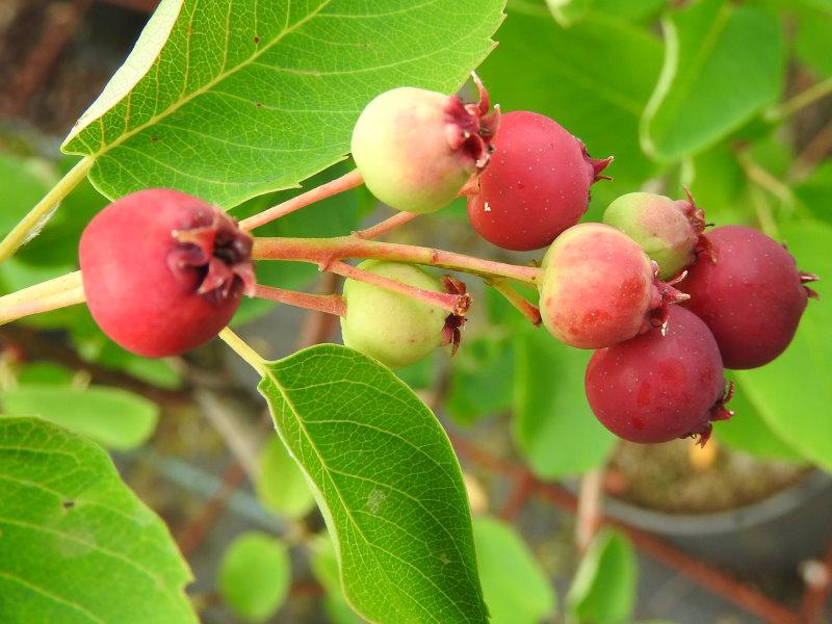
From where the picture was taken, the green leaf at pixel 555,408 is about 0.15 metres away.
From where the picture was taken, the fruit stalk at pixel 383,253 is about 0.08 metres away.
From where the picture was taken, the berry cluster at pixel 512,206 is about 0.08 metres away.
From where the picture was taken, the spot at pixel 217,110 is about 0.09 metres away.
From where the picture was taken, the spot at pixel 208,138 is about 0.09 metres away.
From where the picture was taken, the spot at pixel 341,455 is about 0.09 metres away.
